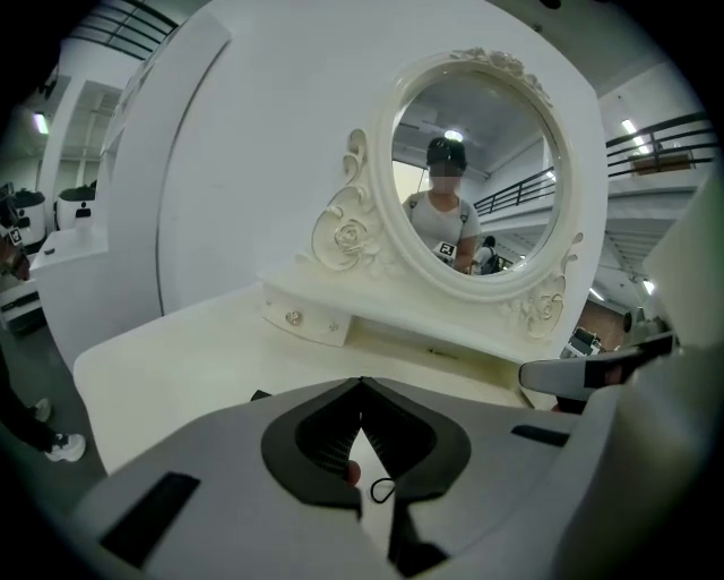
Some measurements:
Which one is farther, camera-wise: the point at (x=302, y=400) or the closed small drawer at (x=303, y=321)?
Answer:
The closed small drawer at (x=303, y=321)
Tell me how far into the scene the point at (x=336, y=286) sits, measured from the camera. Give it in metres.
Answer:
0.343 metres
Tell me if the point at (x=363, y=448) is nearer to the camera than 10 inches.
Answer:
Yes
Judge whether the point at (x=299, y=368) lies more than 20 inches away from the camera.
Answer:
No
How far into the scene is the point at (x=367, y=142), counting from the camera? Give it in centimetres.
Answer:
27.4 centimetres
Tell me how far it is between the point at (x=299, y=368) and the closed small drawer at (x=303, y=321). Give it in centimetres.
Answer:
7.8 centimetres
